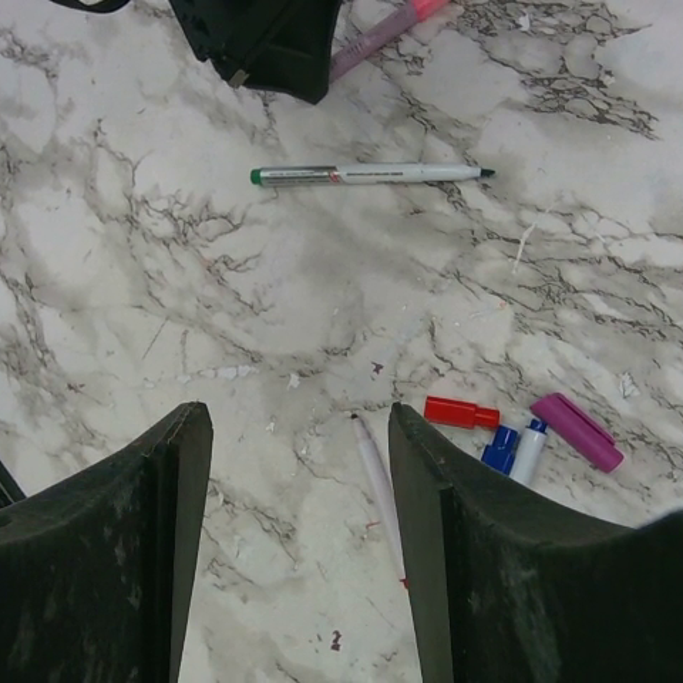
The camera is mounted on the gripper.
Which direction, as seen by the camera, would carry the magenta cap at column 557, row 409 toward the small red pen cap at column 443, row 411 rather than away from it: right or left?

left

Suppose a bug flipped the camera feed horizontally. Would the magenta cap at column 557, row 409 then show up to the right or left of the small red pen cap at column 443, row 411?

left

Using the usual image convention with the origin at the top-left corner, which has a greater row index: the white pen at column 357, row 174 or the pink pen at column 353, row 57?

the white pen

